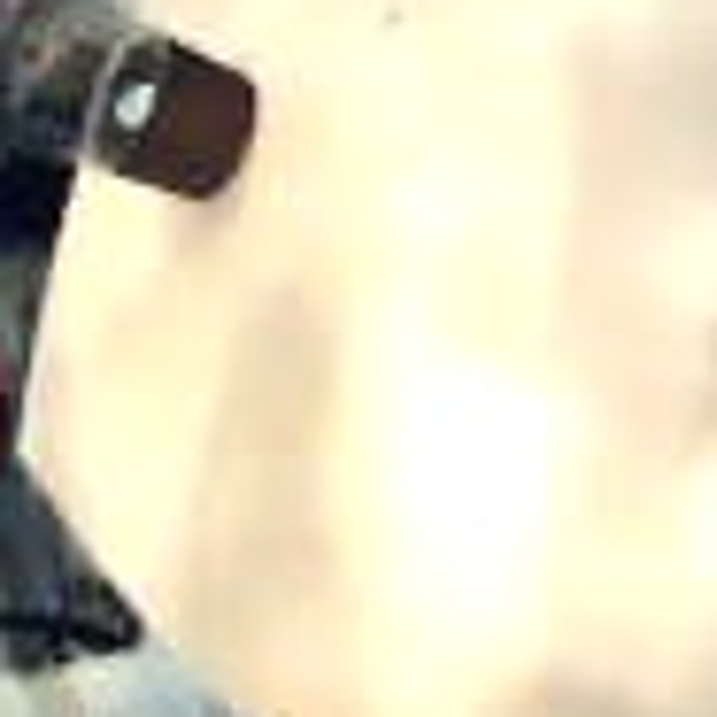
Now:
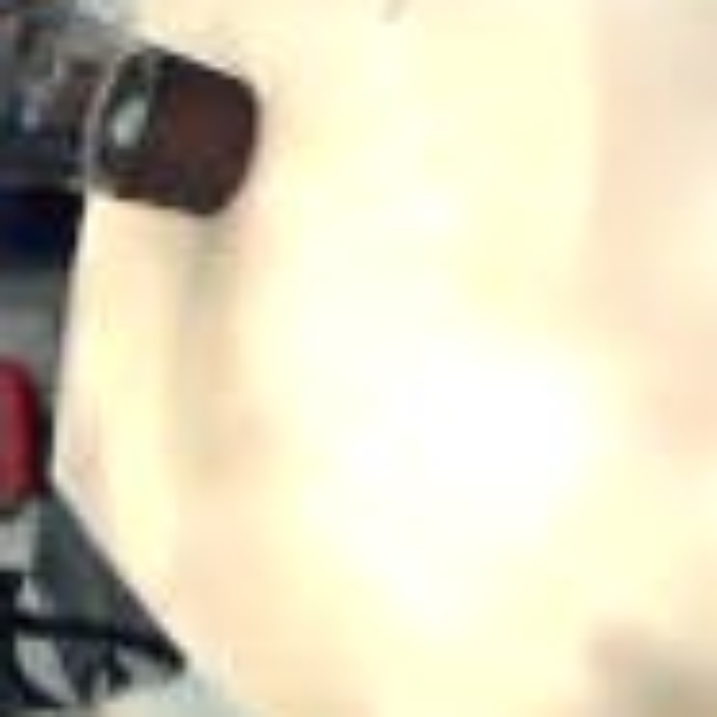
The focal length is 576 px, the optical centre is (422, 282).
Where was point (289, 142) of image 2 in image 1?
[285, 139]
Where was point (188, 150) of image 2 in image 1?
[191, 138]
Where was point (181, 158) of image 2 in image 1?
[184, 144]
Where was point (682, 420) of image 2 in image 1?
[637, 444]
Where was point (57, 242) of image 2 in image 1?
[41, 222]
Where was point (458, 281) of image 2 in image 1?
[434, 298]
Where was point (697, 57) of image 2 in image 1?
[677, 105]
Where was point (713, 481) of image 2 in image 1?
[662, 504]
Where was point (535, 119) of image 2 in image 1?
[519, 150]
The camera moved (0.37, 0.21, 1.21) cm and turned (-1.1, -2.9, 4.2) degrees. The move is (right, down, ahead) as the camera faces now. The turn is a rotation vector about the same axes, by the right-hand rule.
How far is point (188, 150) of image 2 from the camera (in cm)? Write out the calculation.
Match in image 1: (191, 138)
Lens distortion: too large to triangulate
Estimated depth ~ 37.5 cm
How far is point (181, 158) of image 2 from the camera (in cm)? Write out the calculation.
Match in image 1: (184, 144)
Lens distortion: too large to triangulate
Estimated depth ~ 37.4 cm
